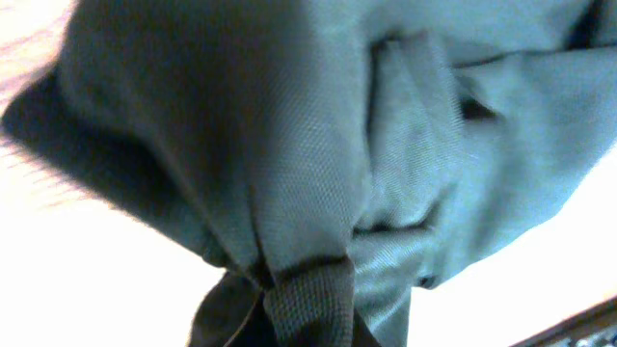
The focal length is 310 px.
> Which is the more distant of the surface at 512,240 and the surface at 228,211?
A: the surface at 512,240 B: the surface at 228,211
A
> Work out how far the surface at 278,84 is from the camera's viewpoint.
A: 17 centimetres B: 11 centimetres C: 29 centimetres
B
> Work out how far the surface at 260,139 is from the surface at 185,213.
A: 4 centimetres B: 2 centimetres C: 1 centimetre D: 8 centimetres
D
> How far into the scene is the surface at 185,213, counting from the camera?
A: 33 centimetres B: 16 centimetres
B
